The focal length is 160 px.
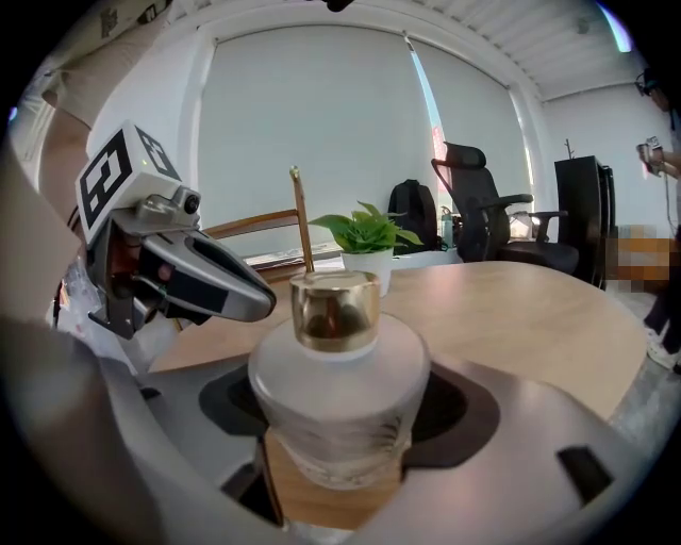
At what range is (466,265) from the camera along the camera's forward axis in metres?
0.44

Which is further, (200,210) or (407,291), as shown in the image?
(200,210)

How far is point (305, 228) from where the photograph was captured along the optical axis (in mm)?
612

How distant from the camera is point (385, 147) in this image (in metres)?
0.95

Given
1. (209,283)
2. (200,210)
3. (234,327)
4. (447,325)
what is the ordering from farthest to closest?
1. (200,210)
2. (234,327)
3. (447,325)
4. (209,283)

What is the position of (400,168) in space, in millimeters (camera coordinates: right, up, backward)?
(421, 748, -1016)

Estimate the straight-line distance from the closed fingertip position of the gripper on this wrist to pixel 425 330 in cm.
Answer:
17.6

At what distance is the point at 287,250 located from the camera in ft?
3.50

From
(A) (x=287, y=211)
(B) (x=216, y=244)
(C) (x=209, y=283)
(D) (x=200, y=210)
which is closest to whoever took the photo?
(C) (x=209, y=283)

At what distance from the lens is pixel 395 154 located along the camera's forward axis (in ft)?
3.21

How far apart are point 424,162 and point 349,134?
0.60 m

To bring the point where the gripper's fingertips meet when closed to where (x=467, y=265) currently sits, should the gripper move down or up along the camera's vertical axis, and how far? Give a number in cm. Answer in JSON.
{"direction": "up", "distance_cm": 7.3}

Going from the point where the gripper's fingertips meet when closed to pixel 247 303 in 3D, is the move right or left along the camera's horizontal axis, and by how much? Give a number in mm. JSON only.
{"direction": "left", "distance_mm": 70}

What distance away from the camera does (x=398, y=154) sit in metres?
0.98

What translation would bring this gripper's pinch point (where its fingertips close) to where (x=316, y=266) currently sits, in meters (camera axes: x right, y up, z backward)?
(-0.154, 0.085, -0.884)

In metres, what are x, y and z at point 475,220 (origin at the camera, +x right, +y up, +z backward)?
(0.761, 0.293, -0.749)

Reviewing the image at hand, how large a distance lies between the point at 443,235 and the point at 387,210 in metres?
0.44

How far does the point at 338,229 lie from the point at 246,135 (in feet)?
3.71

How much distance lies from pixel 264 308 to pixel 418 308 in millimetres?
259

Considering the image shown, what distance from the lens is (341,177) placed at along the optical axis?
970 millimetres

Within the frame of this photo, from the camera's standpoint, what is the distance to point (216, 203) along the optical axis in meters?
0.86

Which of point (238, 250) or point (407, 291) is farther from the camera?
point (238, 250)

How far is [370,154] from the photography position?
3.135ft

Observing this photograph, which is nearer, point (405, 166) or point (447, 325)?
point (447, 325)

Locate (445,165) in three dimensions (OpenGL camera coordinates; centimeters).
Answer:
(64.8, 67.2, -80.6)

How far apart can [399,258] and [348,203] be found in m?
0.49

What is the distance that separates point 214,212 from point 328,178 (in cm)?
79.6
